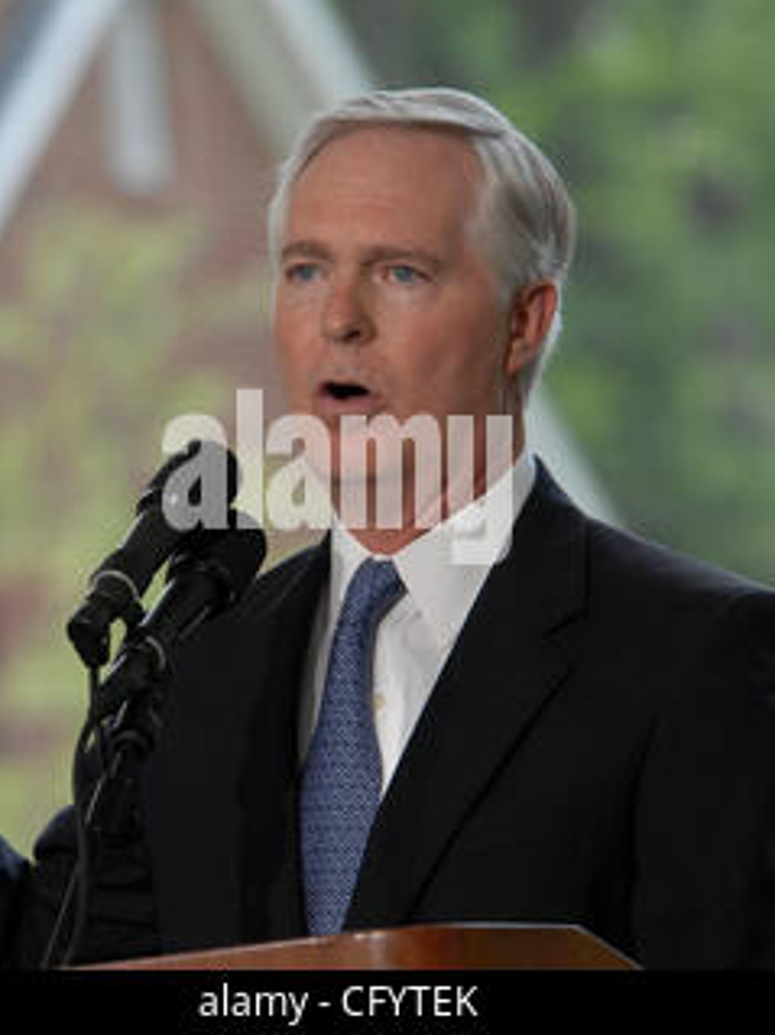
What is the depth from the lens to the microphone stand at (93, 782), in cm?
462.9
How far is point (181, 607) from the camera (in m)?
4.836
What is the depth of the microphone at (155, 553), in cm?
476.6
